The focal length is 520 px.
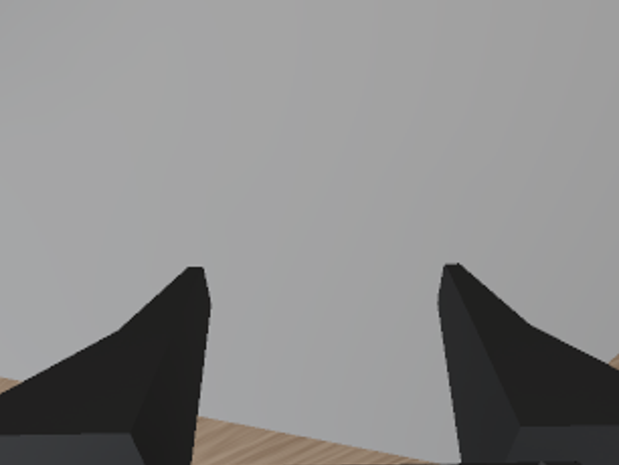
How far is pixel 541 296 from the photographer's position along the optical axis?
0.184 meters

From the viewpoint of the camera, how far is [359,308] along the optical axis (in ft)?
0.626

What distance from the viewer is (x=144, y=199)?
0.532 feet

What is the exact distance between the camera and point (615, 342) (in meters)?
0.199

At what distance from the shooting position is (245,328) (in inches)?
7.86

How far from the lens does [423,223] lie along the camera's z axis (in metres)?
0.165

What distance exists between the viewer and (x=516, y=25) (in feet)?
0.411

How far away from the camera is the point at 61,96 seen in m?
0.141

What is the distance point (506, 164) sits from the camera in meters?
0.150
